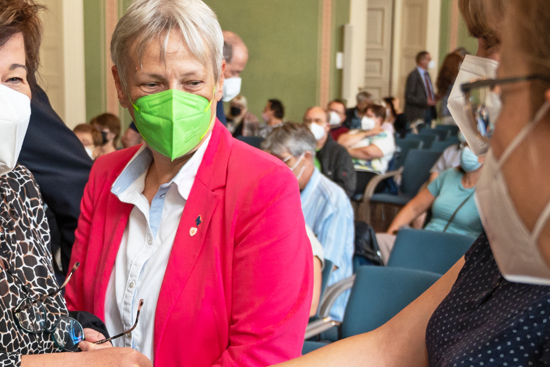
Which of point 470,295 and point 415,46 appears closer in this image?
point 470,295

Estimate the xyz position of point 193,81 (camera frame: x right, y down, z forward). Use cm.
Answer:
(-17, -21, 153)

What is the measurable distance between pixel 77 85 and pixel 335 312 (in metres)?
5.45

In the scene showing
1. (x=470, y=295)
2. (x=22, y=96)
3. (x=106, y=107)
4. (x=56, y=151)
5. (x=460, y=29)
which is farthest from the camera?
(x=460, y=29)

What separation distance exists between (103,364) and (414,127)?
10107 mm

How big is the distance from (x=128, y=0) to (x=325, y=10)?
3.15 metres

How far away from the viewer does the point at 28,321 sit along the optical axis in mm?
1301

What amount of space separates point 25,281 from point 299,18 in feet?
30.3

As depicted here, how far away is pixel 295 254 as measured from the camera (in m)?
1.39

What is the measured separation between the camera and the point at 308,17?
33.9ft

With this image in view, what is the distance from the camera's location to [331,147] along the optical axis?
6.03 meters

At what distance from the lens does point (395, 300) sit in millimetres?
2475

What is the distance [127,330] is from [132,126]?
520 centimetres

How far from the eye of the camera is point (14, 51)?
1346 millimetres

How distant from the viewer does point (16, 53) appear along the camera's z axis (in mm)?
1351

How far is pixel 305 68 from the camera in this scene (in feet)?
34.2

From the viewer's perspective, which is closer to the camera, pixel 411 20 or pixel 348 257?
pixel 348 257

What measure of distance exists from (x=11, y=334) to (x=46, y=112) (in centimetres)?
81

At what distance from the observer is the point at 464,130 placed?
1220mm

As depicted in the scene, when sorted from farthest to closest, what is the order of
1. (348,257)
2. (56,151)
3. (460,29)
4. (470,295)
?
(460,29) → (348,257) → (56,151) → (470,295)

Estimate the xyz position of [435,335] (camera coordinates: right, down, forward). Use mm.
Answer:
(238, 227, 1102)

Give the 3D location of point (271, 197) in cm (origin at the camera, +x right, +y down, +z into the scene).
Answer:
(-1, 3, 139)

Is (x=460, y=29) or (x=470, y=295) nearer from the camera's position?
(x=470, y=295)
